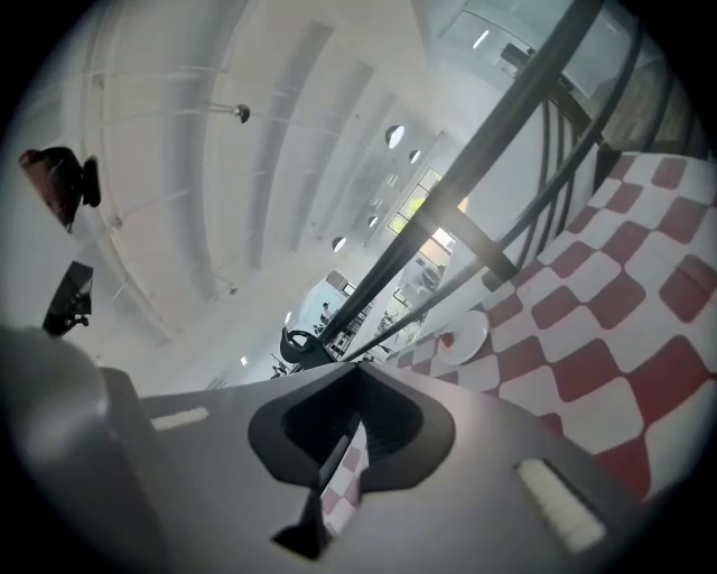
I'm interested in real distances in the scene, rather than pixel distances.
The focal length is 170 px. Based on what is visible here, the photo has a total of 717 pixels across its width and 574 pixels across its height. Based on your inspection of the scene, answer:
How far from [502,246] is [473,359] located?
34.1 cm

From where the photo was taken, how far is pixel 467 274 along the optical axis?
1.668ft

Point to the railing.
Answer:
(527, 113)

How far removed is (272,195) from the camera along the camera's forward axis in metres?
3.431

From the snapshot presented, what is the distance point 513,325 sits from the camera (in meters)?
0.286

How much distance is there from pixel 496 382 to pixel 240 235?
459.3 centimetres

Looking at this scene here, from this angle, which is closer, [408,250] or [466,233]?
[466,233]

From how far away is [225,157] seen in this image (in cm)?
194.4

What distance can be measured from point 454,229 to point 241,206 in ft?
13.082

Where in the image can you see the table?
(605, 280)

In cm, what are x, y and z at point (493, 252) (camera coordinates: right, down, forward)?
(40.4, -9.5, 43.8)

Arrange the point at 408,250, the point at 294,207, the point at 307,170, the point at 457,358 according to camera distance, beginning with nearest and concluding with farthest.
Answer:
the point at 457,358 < the point at 408,250 < the point at 307,170 < the point at 294,207

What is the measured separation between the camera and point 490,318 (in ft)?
1.205

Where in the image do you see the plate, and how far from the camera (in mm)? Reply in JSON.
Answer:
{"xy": [464, 333], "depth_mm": 424}

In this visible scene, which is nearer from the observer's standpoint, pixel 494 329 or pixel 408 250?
pixel 494 329

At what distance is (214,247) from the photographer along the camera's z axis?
9.510 feet

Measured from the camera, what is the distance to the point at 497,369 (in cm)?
25.8

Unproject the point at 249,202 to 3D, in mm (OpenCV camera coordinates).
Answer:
(-2377, -1741, 3045)

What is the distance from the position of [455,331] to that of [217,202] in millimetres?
3824

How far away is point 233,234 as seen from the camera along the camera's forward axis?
319.5cm
